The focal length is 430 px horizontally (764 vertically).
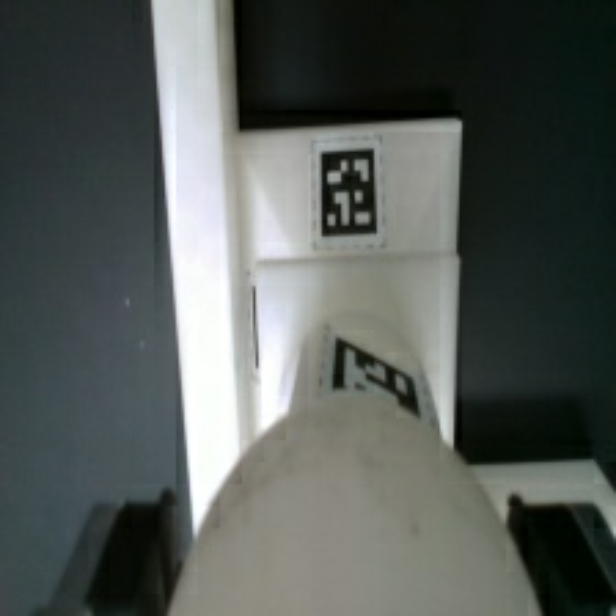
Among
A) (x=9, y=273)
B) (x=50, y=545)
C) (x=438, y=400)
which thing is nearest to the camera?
(x=438, y=400)

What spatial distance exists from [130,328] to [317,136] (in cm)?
9.6

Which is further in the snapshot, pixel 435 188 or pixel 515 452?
pixel 515 452

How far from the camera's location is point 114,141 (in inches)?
7.01

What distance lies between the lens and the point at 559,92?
0.559 ft

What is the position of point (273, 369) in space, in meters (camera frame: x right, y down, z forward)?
(-0.011, 0.011, 0.126)

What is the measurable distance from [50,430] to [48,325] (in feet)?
0.096

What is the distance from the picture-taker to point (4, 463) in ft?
0.675

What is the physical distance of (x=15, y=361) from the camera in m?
0.196

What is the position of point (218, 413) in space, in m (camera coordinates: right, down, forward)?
(-0.035, 0.024, 0.164)

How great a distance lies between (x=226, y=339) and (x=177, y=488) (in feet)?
0.231

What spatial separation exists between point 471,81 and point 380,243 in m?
0.053

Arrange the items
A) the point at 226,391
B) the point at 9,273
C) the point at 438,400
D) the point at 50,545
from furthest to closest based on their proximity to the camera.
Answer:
the point at 50,545
the point at 9,273
the point at 226,391
the point at 438,400

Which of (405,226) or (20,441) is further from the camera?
(20,441)

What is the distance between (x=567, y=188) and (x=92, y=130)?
19.4cm

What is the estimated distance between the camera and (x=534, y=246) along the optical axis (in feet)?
0.595

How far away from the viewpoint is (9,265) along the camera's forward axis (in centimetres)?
18.8

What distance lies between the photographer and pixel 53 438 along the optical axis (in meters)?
0.202

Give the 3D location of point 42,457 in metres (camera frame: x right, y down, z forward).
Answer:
(-0.126, 0.041, 0.204)

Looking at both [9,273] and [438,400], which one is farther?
[9,273]

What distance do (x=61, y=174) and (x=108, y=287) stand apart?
0.103ft

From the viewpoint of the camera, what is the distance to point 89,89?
0.175 metres

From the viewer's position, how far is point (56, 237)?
186 millimetres
